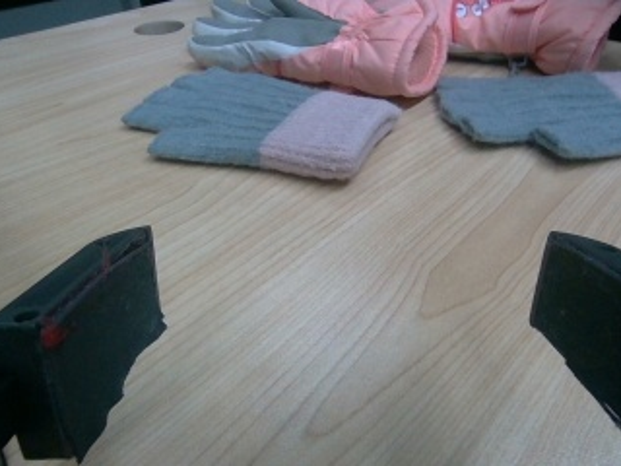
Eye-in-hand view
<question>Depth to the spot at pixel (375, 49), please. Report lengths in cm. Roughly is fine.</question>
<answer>26 centimeters</answer>
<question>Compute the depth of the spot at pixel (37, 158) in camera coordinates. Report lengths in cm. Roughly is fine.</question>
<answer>24 centimeters</answer>
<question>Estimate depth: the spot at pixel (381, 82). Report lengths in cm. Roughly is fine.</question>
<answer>26 centimeters</answer>
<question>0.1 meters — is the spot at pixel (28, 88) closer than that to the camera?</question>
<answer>no</answer>
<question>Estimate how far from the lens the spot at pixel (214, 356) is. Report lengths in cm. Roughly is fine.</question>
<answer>14 centimeters</answer>
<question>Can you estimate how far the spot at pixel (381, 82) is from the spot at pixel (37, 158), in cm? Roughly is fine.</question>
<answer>21 centimeters</answer>
